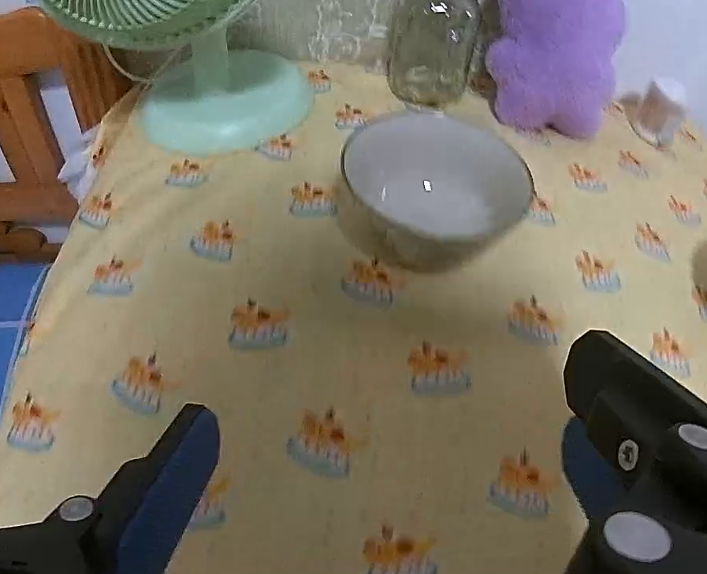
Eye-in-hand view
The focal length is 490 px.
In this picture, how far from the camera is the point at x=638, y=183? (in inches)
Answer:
17 in
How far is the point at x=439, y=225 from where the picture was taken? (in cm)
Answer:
34 cm
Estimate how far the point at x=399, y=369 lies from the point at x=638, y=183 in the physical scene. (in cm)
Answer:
33 cm
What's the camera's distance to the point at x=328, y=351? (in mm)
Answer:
296 mm
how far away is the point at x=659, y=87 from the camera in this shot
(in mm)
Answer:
431 mm
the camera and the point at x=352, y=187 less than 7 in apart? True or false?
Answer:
False
